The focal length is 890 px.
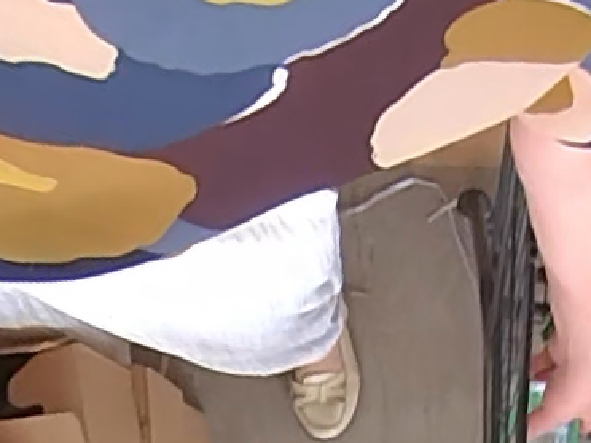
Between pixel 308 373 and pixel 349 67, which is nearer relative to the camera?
pixel 349 67

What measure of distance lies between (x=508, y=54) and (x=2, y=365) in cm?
67.7

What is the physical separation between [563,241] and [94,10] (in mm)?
314

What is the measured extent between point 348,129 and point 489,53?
0.067 metres

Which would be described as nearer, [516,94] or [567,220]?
[516,94]

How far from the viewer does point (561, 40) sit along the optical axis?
33.3 centimetres

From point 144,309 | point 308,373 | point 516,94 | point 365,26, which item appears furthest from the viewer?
point 308,373

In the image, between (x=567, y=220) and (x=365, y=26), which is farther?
(x=567, y=220)

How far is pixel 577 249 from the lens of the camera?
504 millimetres

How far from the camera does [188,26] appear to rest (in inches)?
11.42

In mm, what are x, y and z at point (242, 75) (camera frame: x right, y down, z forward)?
(-17, -50, 318)

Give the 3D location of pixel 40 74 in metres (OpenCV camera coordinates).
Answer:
(-0.083, -0.048, 0.319)

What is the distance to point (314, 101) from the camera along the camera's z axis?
0.342 meters

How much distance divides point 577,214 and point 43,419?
0.558 meters

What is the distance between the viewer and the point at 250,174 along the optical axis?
0.395 metres

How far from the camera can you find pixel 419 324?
133.6 cm

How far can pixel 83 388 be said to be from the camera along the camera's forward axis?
885mm

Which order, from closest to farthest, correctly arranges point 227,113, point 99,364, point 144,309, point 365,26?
1. point 365,26
2. point 227,113
3. point 144,309
4. point 99,364

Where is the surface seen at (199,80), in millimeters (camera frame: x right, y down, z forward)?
(-31, -47, 316)

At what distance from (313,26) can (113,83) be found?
0.071m

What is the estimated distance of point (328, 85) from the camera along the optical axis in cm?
33.5

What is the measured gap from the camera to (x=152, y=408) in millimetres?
1051

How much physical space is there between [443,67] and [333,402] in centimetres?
100.1
